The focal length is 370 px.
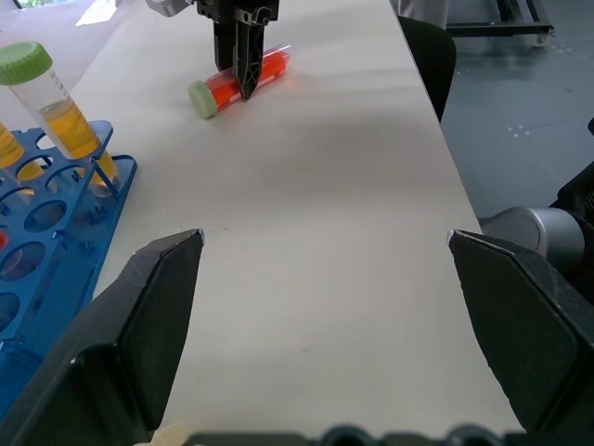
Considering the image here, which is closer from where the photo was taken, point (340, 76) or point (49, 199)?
point (49, 199)

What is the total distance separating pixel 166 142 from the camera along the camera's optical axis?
1.122 feet

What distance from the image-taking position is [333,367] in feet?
0.616

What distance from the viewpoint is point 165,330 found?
73 mm

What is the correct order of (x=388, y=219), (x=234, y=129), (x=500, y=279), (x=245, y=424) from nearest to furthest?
(x=500, y=279) < (x=245, y=424) < (x=388, y=219) < (x=234, y=129)

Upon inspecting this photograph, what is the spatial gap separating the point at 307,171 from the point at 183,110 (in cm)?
17.0

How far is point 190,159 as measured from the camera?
32.1 centimetres

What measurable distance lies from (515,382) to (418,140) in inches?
9.62

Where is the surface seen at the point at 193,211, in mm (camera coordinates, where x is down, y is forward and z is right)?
(-10, 281, -79)

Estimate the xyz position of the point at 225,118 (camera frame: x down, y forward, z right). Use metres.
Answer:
(-0.102, 0.350, -0.068)

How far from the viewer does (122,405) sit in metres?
0.062

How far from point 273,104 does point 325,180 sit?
0.394 feet

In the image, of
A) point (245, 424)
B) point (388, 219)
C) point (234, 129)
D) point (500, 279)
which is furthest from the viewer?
point (234, 129)

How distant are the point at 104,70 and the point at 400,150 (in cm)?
39.9

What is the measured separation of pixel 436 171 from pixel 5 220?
0.298 metres

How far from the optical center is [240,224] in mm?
263

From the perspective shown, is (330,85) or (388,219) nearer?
(388,219)

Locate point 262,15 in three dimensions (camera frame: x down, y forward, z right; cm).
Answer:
(-17.2, 29.7, -2.9)

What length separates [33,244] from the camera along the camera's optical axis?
22.3 cm

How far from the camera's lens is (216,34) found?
1.076 feet

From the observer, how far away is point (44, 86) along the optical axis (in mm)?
234

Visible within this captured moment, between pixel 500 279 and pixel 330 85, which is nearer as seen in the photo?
pixel 500 279

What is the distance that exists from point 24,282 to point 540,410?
0.237 meters
